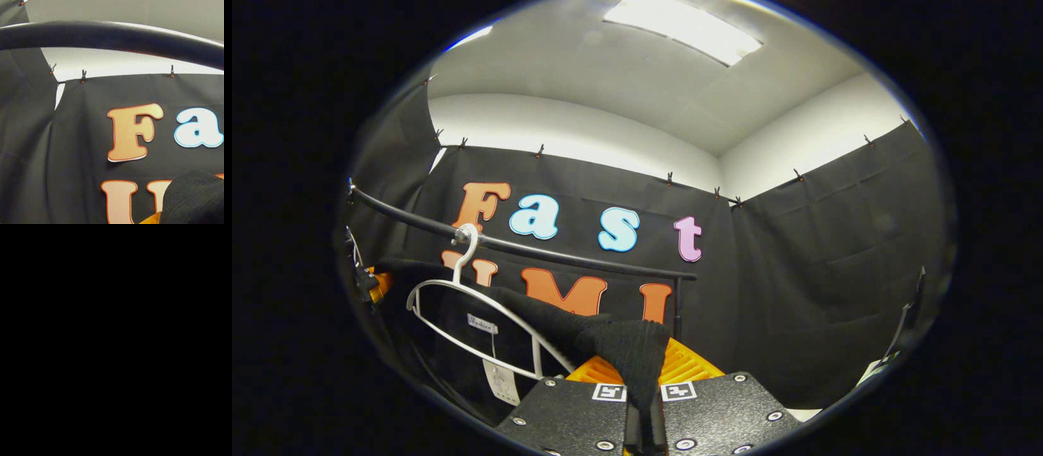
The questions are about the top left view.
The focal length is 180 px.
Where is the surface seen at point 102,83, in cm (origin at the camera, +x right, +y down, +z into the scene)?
(-6.9, -20.9, 112.9)

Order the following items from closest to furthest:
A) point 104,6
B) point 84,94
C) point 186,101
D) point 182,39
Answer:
1. point 182,39
2. point 186,101
3. point 84,94
4. point 104,6

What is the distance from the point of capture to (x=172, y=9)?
5.222 ft

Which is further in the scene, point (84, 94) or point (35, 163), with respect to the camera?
point (84, 94)

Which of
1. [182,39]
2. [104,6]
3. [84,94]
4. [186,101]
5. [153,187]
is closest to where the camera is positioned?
[182,39]

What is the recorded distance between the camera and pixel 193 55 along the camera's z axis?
7.2 centimetres

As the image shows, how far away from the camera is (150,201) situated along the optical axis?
0.622m

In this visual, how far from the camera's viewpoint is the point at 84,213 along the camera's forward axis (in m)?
0.706

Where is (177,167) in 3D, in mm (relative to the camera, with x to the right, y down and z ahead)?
(269, 266, 675)

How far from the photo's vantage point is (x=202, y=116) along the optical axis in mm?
785

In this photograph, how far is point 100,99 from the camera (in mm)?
1044

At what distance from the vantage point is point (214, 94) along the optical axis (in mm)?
851

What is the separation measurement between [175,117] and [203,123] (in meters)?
0.146

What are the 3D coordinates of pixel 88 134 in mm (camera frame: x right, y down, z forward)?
(-130, 132, 920)

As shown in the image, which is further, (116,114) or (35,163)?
(116,114)

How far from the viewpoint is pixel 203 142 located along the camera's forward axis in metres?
0.700

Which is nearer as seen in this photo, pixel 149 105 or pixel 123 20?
pixel 149 105

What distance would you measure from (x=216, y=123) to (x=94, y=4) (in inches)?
73.72

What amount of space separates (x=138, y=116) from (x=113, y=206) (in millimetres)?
516

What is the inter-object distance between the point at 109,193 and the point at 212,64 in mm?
767

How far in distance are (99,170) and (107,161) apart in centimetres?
6.2

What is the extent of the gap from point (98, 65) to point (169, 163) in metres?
1.263

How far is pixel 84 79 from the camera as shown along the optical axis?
119.7cm
